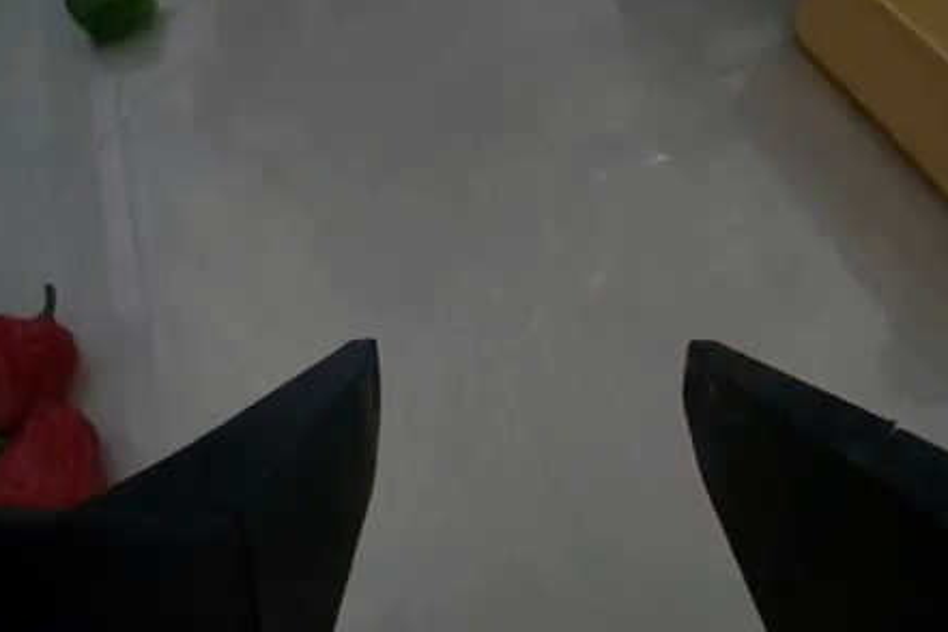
Operator: Which direction along the image's vertical axis must the gripper shift to point at the small green pepper at x=112, y=7? Format: JSON
Robot: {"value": "up"}
Operator: Determine the axial distance between the fingertips and the small green pepper at x=112, y=7. [m] Round it. Format: JSON
Robot: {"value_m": 0.22}
Operator: Determine how far the end effector tips are from the small red pepper at x=22, y=351. [m] Round it. Format: JSON
Robot: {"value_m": 0.17}
Operator: If you want to line up with the small green pepper at x=112, y=7, is it a left or a right move? Format: JSON
Robot: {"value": "left"}
